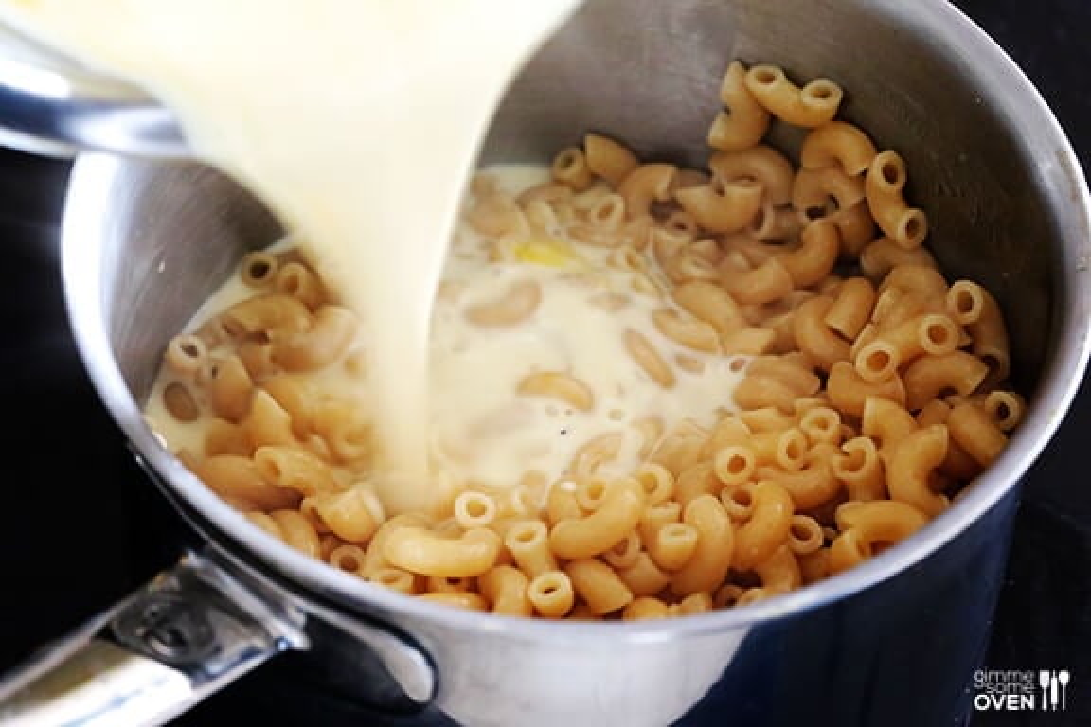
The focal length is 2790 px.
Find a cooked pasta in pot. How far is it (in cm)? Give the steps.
Pixel: (624, 379)
Edges: (177, 447), (1002, 319)
Span in pixels = √((1002 - 177)² + (447 - 319)²) = 835 px
True span ≈ 17.0 cm
Distance = focal length · true span / span in pixels = 2790 · 17.0 / 835 = 56.8 cm
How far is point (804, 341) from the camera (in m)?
0.575
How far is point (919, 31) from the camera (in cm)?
56.1
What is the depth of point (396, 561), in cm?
51.9
